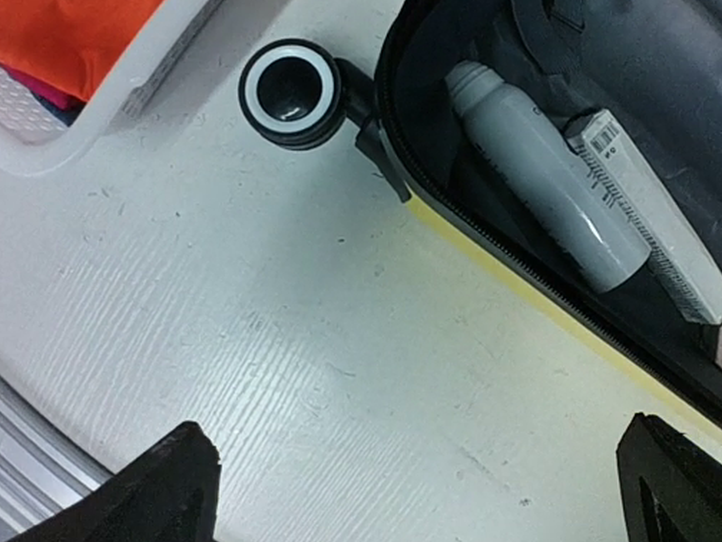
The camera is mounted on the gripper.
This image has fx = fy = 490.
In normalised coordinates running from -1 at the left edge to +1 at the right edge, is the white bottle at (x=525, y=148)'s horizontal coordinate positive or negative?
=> Positive.
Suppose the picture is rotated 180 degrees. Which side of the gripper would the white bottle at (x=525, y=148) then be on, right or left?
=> Left.
